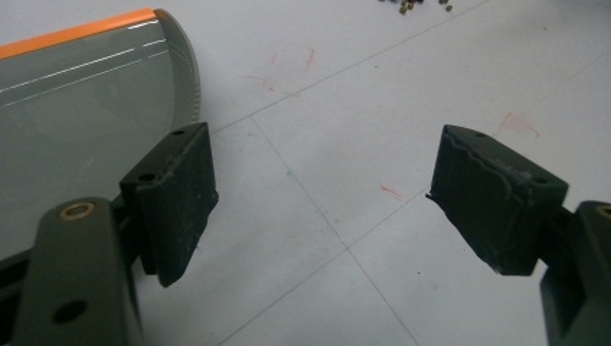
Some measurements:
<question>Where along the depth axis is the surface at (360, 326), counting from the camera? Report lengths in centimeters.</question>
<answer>14.3 centimeters</answer>
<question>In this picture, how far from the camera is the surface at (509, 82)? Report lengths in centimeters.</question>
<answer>22.3 centimeters</answer>
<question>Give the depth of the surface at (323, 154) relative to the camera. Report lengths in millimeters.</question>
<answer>178 millimeters</answer>
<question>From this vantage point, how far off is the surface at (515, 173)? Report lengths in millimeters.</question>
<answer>76 millimeters</answer>
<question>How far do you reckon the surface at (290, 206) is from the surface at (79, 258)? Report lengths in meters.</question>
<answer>0.111 meters</answer>
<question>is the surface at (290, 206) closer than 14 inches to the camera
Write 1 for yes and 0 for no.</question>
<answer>1</answer>
